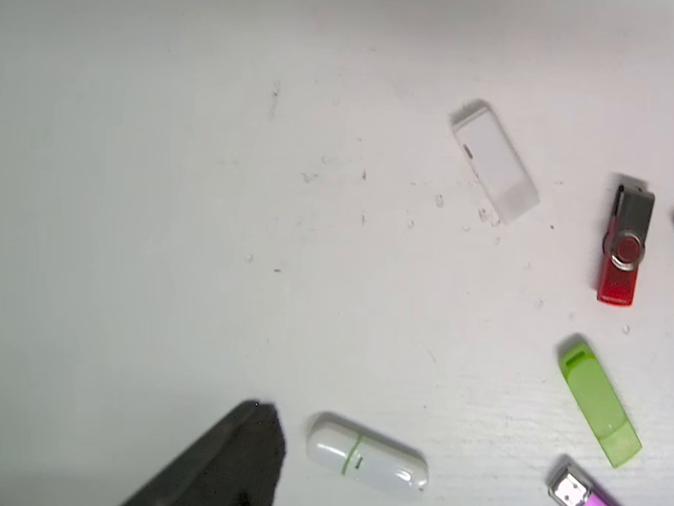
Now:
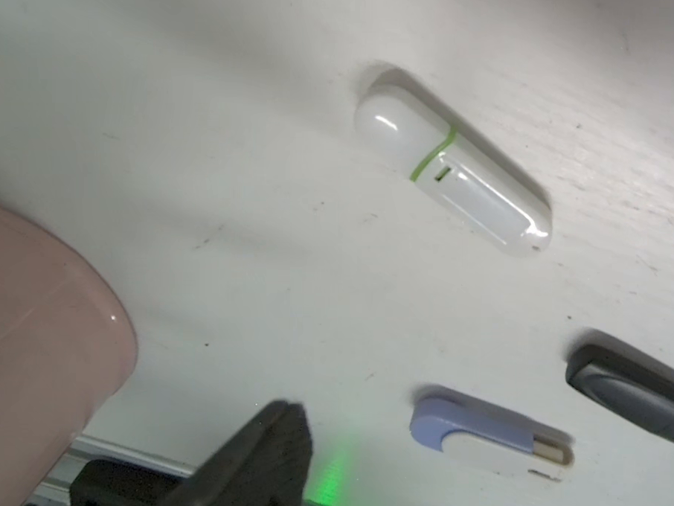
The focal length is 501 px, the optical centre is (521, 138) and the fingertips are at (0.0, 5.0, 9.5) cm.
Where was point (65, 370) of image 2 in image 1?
out of view
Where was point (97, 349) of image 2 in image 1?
out of view
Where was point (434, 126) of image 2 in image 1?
[349, 436]
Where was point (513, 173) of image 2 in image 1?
[398, 447]
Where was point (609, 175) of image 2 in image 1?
[449, 427]
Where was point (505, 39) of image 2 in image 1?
[375, 376]
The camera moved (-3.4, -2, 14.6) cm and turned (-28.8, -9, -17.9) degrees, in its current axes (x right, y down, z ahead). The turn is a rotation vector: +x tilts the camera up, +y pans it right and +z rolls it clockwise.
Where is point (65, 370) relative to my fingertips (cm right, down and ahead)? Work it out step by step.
Same point in image 1: out of view, so can't triangulate
Estimated depth ~ 14.5 cm
Right of the camera ~ -13.3 cm
Down from the camera ~ 6.3 cm
From the fingertips = (right, down, depth) - fingertips = (-13.3, 6.3, 14.5) - (0.0, 5.0, 9.5) = (-13.3, 1.3, 5.0) cm
Would closing now pinch that exact spot? no
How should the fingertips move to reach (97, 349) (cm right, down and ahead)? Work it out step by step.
Same point in image 1: out of view, so can't triangulate
Estimated depth ~ 15.5 cm
Right of the camera ~ -13.2 cm
Down from the camera ~ 6.1 cm
From the fingertips = (right, down, depth) - fingertips = (-13.2, 6.1, 15.5) - (0.0, 5.0, 9.5) = (-13.2, 1.1, 6.0) cm
Would closing now pinch that exact spot? no
